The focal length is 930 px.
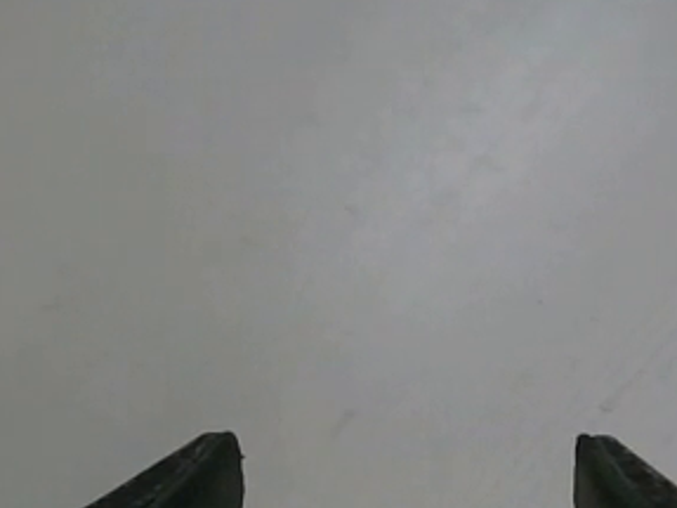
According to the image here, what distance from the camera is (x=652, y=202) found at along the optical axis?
0.962 ft

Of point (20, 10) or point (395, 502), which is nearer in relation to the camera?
point (395, 502)

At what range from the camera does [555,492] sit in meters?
0.276

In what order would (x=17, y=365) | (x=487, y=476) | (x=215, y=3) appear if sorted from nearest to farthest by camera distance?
(x=487, y=476) < (x=17, y=365) < (x=215, y=3)

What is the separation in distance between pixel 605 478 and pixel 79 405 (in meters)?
0.216

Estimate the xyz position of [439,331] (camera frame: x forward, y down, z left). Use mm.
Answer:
(290, 25, -32)

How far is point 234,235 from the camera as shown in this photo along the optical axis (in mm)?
303

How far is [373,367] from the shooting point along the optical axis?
0.951 feet

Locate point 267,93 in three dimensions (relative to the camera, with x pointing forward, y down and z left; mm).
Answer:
(312, -51, 22)

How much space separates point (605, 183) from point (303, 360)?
113 millimetres

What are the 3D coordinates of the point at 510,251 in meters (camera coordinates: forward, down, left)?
(0.294, -0.001, -0.055)

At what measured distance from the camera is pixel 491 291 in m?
0.292

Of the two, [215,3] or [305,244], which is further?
[215,3]

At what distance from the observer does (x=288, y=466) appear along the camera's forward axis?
0.937ft

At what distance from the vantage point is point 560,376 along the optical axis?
0.932 feet

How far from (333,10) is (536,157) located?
0.083m

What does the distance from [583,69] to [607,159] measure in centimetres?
3.1

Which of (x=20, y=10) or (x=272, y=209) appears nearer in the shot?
(x=272, y=209)

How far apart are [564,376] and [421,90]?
0.341 ft

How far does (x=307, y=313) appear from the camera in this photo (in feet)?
0.970

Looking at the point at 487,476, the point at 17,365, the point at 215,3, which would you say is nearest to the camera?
the point at 487,476

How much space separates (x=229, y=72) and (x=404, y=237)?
0.261 feet

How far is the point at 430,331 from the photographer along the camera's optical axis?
0.291m
